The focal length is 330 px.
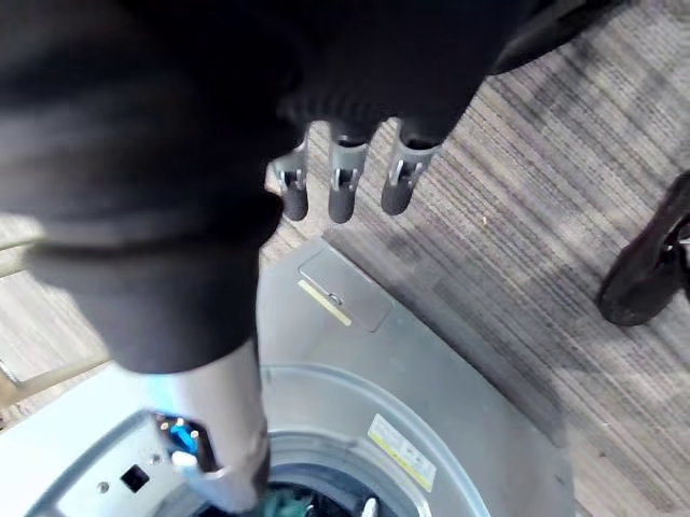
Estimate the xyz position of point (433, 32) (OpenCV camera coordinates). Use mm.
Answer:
(18, -43, 58)

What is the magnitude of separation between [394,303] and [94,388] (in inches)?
16.75

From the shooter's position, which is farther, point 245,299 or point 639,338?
point 639,338

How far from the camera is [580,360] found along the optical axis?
484mm

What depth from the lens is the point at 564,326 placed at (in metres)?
0.47

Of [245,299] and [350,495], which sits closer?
[245,299]

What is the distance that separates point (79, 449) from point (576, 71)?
605mm

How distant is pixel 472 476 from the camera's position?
16.76 inches

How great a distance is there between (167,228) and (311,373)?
388 millimetres

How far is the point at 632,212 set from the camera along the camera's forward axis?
1.271 ft

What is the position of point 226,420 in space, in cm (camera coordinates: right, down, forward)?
(-2.3, 3.2, 7.0)

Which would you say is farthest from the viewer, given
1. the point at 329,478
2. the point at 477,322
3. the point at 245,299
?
the point at 477,322

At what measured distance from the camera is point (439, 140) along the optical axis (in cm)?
11.2

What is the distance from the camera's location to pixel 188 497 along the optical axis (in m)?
0.28

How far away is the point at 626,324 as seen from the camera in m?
0.42

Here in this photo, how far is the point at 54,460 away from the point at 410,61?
1.170 ft

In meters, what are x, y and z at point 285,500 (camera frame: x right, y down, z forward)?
(-0.049, 0.224, 0.320)

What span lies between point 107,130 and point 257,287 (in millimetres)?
38

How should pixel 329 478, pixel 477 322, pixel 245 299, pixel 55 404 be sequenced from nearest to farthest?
1. pixel 245 299
2. pixel 55 404
3. pixel 329 478
4. pixel 477 322

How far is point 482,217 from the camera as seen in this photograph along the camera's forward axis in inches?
18.20

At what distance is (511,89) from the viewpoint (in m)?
0.39

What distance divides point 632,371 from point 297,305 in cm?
48.5

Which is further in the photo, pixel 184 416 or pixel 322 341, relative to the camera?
pixel 322 341
